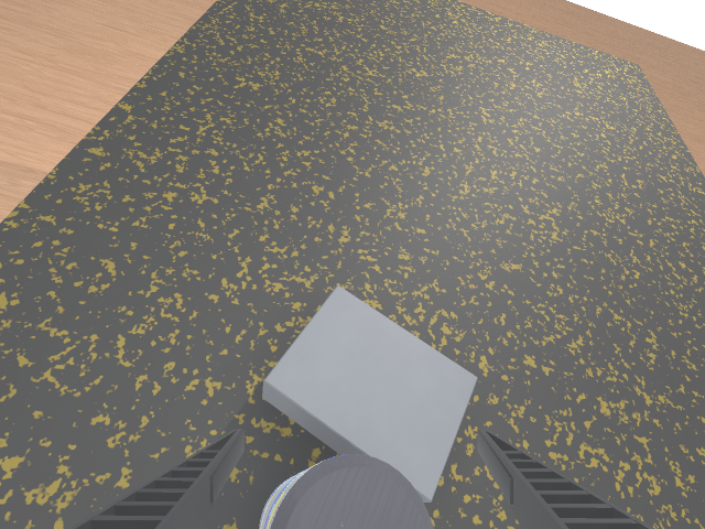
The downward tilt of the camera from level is 55°.
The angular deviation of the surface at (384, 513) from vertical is 90°.
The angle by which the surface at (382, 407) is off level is 0°.
